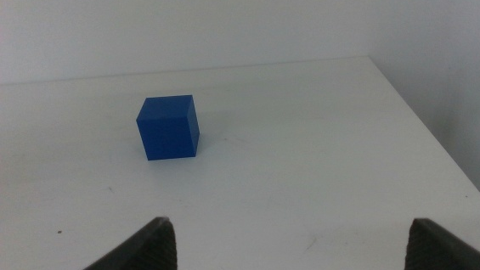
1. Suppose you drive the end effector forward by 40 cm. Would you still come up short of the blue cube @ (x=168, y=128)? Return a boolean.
False
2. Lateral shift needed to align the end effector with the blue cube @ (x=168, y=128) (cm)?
left: 11.2
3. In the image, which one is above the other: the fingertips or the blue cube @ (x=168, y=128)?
The blue cube @ (x=168, y=128)
